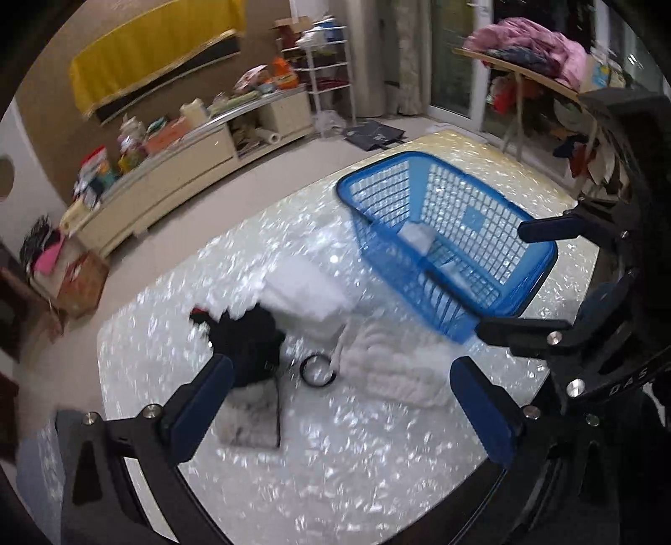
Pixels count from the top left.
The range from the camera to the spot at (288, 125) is 148.4cm.
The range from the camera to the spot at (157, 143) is 98.9cm.
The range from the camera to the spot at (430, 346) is 30.1cm.
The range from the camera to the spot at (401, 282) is 33.3cm.
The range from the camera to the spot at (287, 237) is 46.8cm.
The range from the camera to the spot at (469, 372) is 9.0cm.
